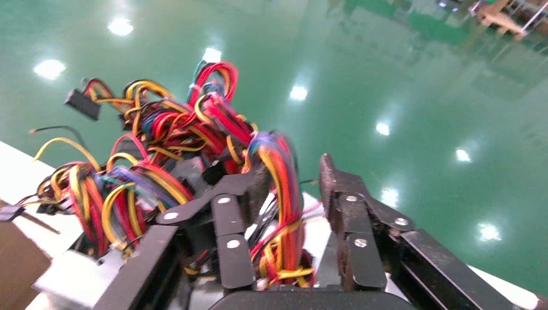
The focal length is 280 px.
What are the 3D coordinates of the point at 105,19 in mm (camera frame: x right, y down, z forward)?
(-1174, -953, 1916)

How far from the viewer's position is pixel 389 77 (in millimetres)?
2339

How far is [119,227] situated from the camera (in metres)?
0.211

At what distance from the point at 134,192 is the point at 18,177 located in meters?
0.527

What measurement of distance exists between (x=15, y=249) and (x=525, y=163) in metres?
2.716

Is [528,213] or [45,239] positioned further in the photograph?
[528,213]

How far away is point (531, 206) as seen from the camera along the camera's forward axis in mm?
1749

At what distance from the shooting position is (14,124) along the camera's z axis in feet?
4.194

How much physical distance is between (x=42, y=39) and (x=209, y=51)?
0.968 metres

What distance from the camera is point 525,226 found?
163.4 cm

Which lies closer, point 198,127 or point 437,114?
point 198,127

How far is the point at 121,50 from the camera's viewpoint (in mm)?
1767

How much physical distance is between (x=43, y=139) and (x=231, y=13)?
1.752 metres

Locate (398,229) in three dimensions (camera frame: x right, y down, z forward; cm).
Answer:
(4.4, 2.5, 10.0)

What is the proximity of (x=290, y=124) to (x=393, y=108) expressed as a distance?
857mm

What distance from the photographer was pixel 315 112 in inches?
73.41

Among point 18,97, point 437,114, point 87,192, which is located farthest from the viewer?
point 437,114

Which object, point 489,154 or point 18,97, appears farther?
point 489,154

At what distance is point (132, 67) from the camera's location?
170.7 centimetres

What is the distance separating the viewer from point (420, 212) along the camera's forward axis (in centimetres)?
152.9

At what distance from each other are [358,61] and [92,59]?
1.951m

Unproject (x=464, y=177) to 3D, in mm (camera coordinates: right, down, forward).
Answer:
(1204, 121, 1781)

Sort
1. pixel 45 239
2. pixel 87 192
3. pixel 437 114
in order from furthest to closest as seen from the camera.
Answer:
1. pixel 437 114
2. pixel 45 239
3. pixel 87 192
